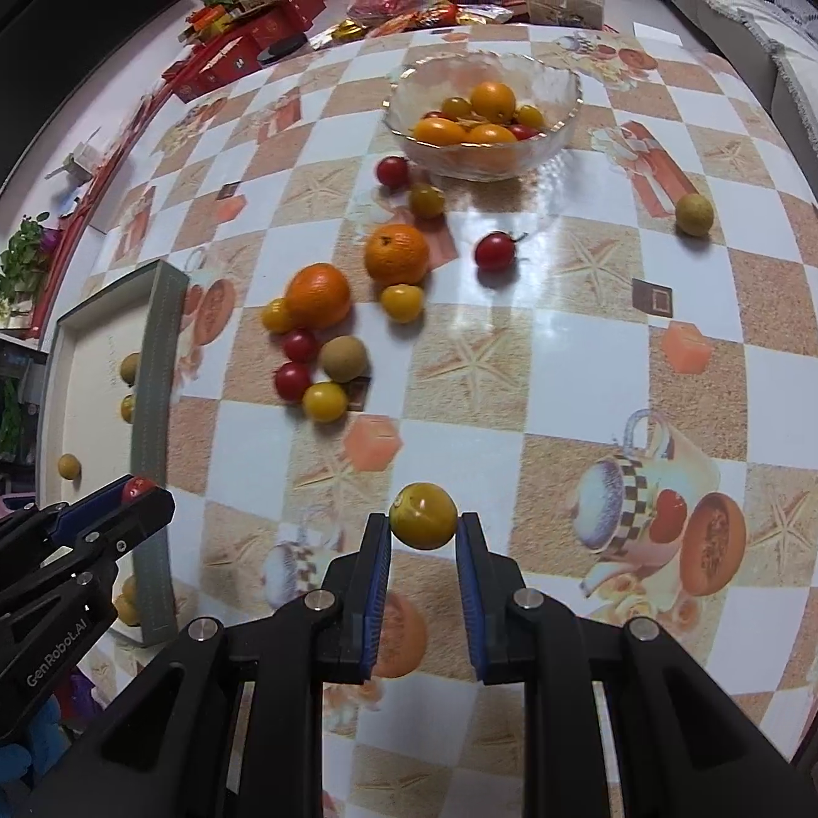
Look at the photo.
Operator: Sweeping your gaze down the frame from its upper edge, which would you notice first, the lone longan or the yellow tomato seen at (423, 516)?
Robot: The lone longan.
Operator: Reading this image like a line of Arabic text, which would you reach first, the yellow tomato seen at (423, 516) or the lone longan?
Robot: The lone longan.
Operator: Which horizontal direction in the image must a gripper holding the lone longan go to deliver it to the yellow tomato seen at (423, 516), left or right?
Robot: Left.
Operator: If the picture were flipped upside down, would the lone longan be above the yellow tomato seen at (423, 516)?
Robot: No.
